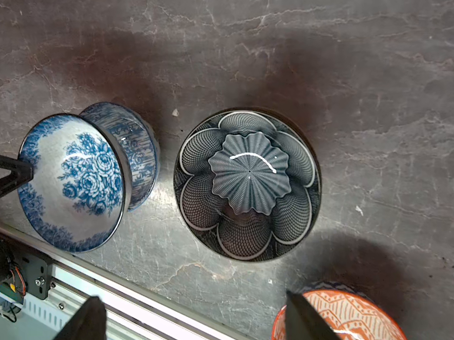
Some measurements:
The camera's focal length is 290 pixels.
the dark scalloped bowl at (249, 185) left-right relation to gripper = Right
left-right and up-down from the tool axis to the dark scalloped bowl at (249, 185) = Right by 5.2 cm, then down by 6.3 cm
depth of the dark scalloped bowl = 27.1 cm
